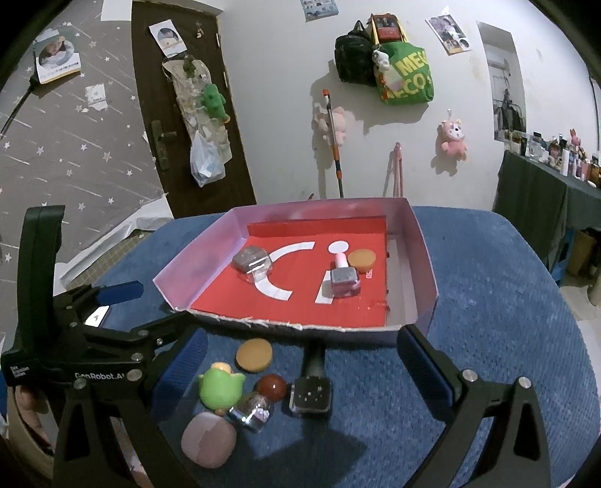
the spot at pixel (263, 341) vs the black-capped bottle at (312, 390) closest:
the black-capped bottle at (312, 390)
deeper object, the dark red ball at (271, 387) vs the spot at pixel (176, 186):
the spot at pixel (176, 186)
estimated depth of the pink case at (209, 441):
12.9 centimetres
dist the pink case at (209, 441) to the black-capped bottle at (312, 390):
9.7 centimetres
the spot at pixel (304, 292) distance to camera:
29.3 centimetres
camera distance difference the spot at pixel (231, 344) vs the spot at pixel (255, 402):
8.4 centimetres
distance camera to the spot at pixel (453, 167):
114.8 centimetres
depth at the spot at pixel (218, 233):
38.0 centimetres
